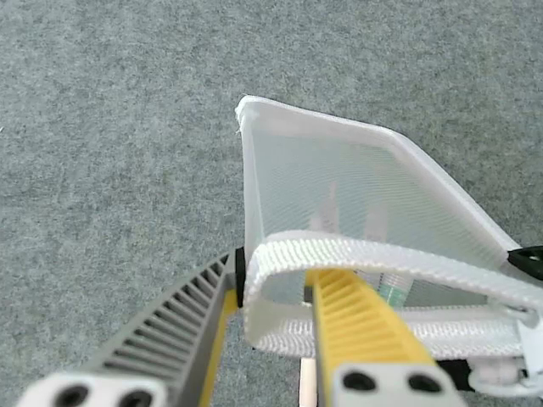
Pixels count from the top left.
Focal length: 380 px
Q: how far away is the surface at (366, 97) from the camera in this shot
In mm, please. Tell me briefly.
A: The camera sees the surface at (366, 97) at a depth of 304mm.
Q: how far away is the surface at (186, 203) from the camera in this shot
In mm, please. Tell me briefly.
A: The camera sees the surface at (186, 203) at a depth of 277mm.
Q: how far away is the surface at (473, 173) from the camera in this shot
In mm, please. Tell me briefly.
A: The camera sees the surface at (473, 173) at a depth of 300mm.
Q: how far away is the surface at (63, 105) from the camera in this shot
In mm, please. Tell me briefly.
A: The camera sees the surface at (63, 105) at a depth of 283mm.
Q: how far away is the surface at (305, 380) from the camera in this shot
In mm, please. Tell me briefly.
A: The camera sees the surface at (305, 380) at a depth of 254mm.
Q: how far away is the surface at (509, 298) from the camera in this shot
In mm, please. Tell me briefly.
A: The camera sees the surface at (509, 298) at a depth of 107mm.
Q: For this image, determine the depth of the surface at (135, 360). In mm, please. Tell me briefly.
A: The camera sees the surface at (135, 360) at a depth of 78mm.
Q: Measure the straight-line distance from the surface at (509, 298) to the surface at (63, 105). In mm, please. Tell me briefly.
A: The distance of the surface at (509, 298) from the surface at (63, 105) is about 294mm.
